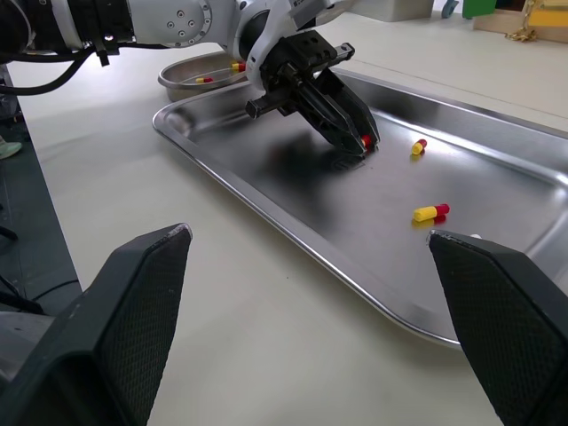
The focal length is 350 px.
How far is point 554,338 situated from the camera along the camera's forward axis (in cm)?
5.8

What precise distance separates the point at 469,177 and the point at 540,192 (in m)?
0.04

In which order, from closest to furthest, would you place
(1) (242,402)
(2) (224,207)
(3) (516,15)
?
(1) (242,402) → (2) (224,207) → (3) (516,15)

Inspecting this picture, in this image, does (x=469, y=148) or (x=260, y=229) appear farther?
(x=469, y=148)

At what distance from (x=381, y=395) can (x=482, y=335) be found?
71mm

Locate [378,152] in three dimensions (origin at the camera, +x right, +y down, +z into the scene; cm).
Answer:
(7.4, -5.0, 27.6)

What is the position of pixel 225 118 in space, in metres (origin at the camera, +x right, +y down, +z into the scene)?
(-0.057, -0.092, 0.333)

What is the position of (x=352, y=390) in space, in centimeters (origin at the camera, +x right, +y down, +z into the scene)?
(2.7, 6.9, 13.6)

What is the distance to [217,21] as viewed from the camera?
0.29m

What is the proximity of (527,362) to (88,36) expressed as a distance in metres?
0.33

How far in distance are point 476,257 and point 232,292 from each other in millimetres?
123

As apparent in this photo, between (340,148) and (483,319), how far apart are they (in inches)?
8.24

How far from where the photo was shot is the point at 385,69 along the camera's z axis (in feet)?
1.51

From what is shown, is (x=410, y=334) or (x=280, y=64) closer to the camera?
(x=410, y=334)

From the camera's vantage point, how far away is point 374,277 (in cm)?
14.7

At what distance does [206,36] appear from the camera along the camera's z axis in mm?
301

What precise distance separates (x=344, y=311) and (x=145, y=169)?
0.20m

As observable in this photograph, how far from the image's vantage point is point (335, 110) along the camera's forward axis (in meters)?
0.26

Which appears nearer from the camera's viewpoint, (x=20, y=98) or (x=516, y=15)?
(x=20, y=98)

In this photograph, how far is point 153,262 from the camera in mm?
74

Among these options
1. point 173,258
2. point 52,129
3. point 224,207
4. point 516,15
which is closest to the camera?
point 173,258

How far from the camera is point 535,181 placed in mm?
236

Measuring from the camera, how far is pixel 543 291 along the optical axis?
2.54 inches
